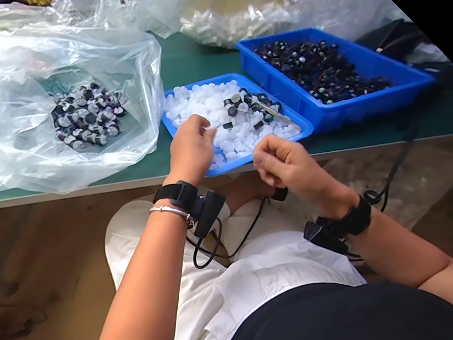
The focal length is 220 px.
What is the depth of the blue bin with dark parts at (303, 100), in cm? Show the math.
Opposite edges: (237, 42), (400, 109)
True size ≈ 42.8 cm
Apparent size = √((400 − 237)² + (109 − 42)²) = 176 px
Distance from the camera = focal length × true size / apparent size = 220 × 42.8 / 176 = 53.5 cm
